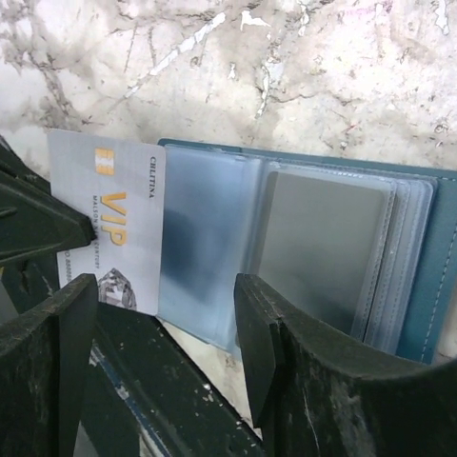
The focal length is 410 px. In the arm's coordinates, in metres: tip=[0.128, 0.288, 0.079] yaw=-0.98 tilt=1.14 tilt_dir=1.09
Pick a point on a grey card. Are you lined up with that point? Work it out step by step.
Grey card: at (324, 216)
Spot straight below the gripper: (275, 273)
Gap right in the image ≈ 0.033 m
Gap up in the image ≈ 0.024 m
Image right, in the arm's axes = (cos(yaw), sin(yaw)) = (cos(-0.98), sin(-0.98)) = (0.557, -0.830)
Image up, in the arm's axes = (-sin(yaw), cos(yaw)) = (0.830, 0.557)
Move = gap right × image right + gap up × image up = 0.033 × (0.557, -0.830) + 0.024 × (0.830, 0.557) = (0.038, -0.014) m
Target = tip + move = (0.128, 0.288) + (0.038, -0.014) = (0.166, 0.274) m
Distance to move = √(0.038² + (-0.014)²) = 0.040 m
Lined up (within 0.02 m)? 0.040 ≥ 0.02, so no
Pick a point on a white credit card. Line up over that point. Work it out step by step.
White credit card: at (108, 171)
Spot straight below the gripper: (275, 273)
Gap right in the image ≈ -0.034 m
Gap up in the image ≈ 0.044 m
Image right, in the arm's axes = (cos(yaw), sin(yaw)) = (cos(-0.98), sin(-0.98)) = (0.557, -0.830)
Image up, in the arm's axes = (-sin(yaw), cos(yaw)) = (0.830, 0.557)
Move = gap right × image right + gap up × image up = -0.034 × (0.557, -0.830) + 0.044 × (0.830, 0.557) = (0.018, 0.053) m
Target = tip + move = (0.128, 0.288) + (0.018, 0.053) = (0.146, 0.341) m
Distance to move = √(0.018² + 0.053²) = 0.056 m
Lined up before moving (within 0.02 m)? 0.056 ≥ 0.02, so no
